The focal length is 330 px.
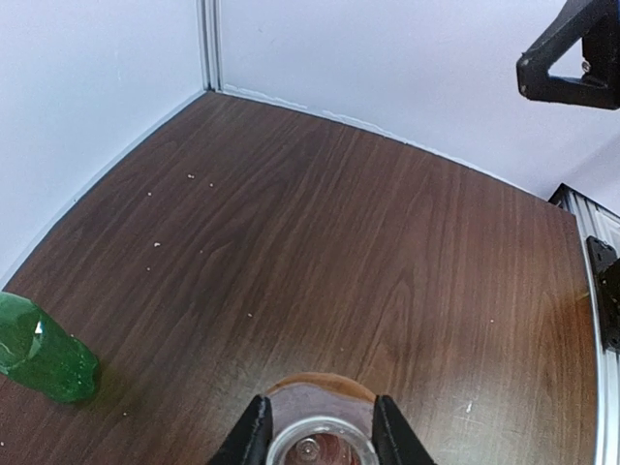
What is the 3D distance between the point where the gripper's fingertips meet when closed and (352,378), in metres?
0.187

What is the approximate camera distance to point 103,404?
22.0cm

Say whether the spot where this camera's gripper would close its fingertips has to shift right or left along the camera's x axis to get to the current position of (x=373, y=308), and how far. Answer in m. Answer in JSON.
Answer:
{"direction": "right", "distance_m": 0.052}

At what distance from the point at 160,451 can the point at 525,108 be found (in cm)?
63.2

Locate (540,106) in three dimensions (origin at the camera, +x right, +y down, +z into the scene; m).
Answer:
(0.350, -0.215, 0.403)

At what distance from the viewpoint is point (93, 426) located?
206 mm

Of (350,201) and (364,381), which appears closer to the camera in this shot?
(364,381)

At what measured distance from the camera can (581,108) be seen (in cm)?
37.2

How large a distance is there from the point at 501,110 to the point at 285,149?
350mm

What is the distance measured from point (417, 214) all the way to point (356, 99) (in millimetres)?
260

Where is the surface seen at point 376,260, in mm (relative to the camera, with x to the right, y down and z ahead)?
(62, 19, 346)

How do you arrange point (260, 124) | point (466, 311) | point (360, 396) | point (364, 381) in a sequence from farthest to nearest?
point (260, 124)
point (466, 311)
point (364, 381)
point (360, 396)

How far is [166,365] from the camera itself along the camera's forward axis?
253mm

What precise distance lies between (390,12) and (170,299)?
487mm

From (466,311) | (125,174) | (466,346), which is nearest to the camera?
(466,346)

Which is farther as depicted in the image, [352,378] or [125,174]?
[125,174]

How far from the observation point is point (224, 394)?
0.805 feet

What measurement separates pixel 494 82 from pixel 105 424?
2.099 feet

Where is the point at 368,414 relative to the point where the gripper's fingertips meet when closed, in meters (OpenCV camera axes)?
(0.017, 0.010, 0.015)

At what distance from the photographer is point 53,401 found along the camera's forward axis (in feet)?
0.686

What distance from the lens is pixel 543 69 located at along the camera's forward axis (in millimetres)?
90

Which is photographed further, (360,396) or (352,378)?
(352,378)

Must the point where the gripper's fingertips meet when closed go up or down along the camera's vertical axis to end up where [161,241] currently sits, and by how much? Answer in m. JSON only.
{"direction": "up", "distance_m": 0.054}

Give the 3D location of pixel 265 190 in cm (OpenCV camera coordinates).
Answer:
(-6.5, -6.4, 39.5)

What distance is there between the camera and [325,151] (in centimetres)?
45.4

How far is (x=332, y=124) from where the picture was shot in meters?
0.499

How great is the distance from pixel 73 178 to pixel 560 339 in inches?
26.18
